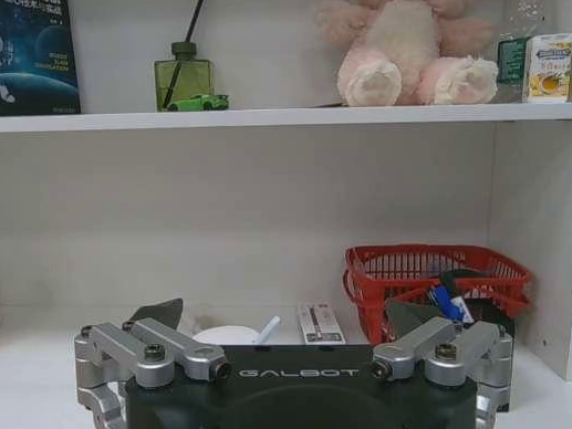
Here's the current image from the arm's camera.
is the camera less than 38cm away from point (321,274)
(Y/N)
N

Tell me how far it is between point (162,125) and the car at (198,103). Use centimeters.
6.7cm

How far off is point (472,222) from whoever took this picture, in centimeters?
77.5cm

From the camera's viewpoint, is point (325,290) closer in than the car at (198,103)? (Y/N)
N

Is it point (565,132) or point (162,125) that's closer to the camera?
point (162,125)

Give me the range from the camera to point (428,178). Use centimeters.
75.9cm

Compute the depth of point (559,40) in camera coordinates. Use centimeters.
51.6cm

